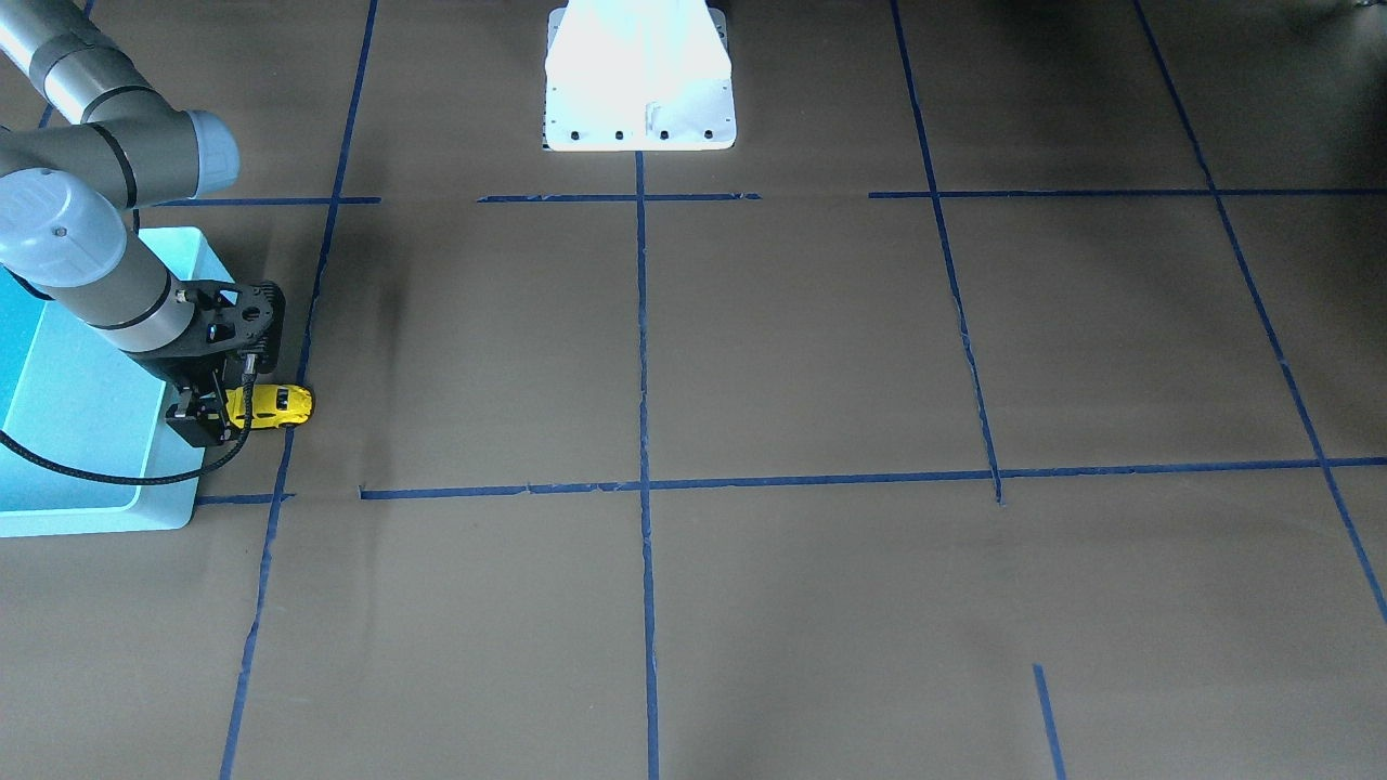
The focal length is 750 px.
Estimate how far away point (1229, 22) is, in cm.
119.1
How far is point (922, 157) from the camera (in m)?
1.049
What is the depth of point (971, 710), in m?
0.752
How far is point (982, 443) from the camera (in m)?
0.876
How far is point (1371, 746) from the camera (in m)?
0.751
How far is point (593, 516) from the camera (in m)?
0.817
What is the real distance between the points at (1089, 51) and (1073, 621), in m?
0.862
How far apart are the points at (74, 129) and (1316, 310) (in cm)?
136.3
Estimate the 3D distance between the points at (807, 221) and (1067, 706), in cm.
63.7
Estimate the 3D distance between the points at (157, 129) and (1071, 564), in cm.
98.7
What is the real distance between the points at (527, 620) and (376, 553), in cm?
17.6
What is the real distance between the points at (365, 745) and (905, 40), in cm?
115.8
